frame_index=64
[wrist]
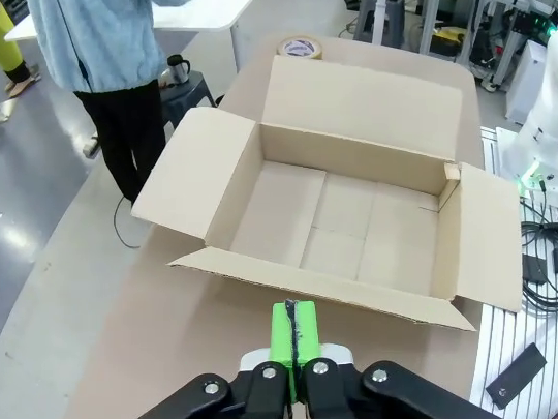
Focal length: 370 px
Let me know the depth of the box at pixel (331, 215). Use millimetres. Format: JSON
{"answer_mm": 654}

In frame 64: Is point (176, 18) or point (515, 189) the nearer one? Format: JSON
{"answer": "point (515, 189)"}

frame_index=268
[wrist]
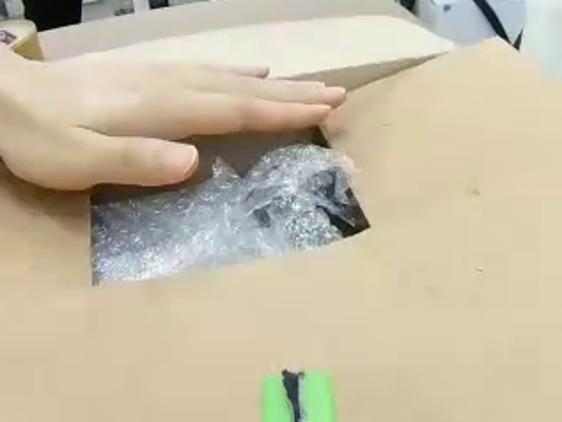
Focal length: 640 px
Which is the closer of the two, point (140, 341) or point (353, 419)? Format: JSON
{"answer": "point (353, 419)"}

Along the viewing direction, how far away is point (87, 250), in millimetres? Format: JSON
{"answer_mm": 225}

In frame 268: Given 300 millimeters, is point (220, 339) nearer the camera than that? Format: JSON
{"answer": true}

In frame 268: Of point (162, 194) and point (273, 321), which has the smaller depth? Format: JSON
{"answer": "point (273, 321)"}

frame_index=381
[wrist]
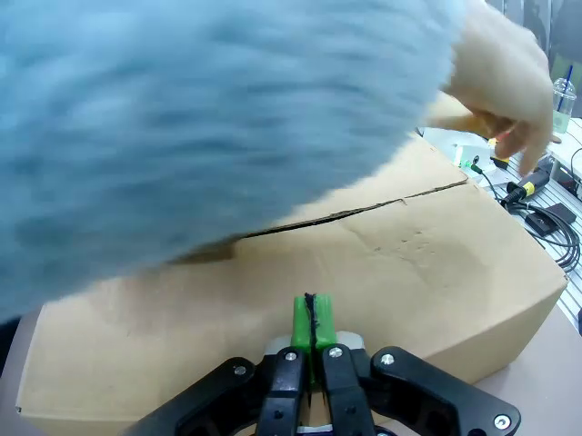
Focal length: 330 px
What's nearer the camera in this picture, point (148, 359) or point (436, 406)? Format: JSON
{"answer": "point (436, 406)"}

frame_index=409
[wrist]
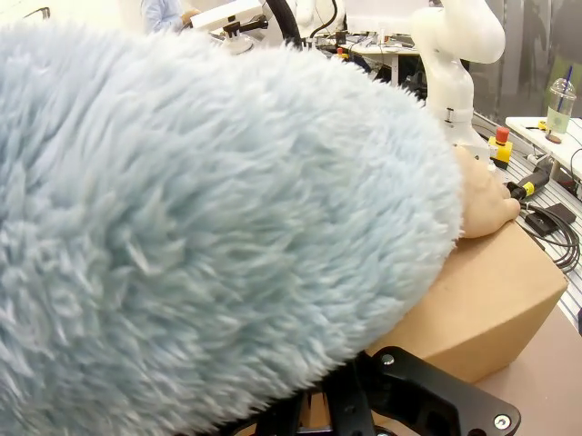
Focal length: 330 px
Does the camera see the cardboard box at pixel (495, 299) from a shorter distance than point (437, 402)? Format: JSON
{"answer": false}

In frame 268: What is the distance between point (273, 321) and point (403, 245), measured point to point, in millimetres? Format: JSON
{"answer_mm": 53}

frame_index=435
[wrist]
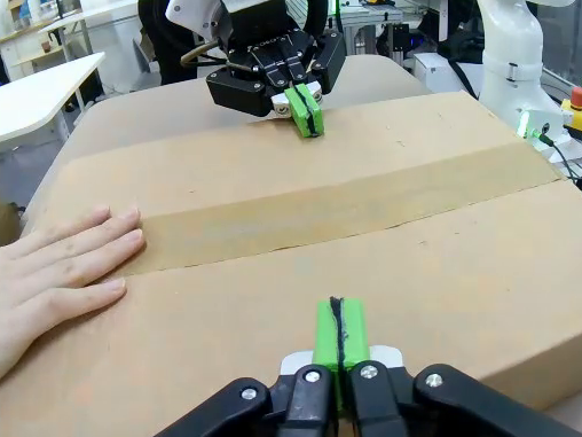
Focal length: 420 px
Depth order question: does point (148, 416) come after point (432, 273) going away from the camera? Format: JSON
{"answer": false}

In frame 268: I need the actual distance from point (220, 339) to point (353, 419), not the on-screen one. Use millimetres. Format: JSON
{"answer_mm": 46}

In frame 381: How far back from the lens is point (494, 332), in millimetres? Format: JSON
{"answer_mm": 154}

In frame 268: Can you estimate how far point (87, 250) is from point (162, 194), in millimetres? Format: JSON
{"answer_mm": 45}

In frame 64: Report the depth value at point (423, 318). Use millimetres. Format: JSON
{"answer_mm": 352}

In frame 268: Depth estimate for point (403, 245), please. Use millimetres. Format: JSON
{"answer_mm": 209}

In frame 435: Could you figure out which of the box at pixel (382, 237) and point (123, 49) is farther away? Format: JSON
{"answer": "point (123, 49)"}

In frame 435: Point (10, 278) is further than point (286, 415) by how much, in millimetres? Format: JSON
{"answer_mm": 100}

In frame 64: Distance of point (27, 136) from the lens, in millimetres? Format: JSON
{"answer_mm": 2110}

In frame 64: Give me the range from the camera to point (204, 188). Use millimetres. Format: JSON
{"answer_mm": 557}

